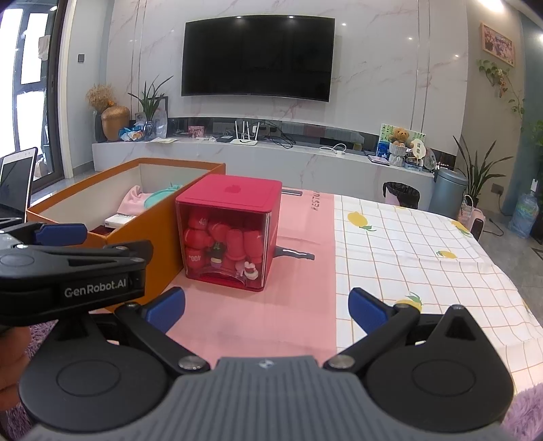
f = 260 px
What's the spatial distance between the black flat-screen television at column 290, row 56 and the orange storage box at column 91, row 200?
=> ~1.770m.
